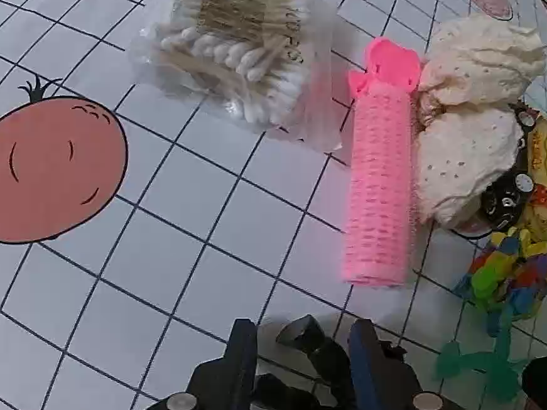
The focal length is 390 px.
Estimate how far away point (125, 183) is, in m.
0.130
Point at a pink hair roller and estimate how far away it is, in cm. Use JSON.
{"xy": [379, 224], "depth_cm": 13.4}
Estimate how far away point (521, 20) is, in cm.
27.4
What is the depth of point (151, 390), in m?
0.116
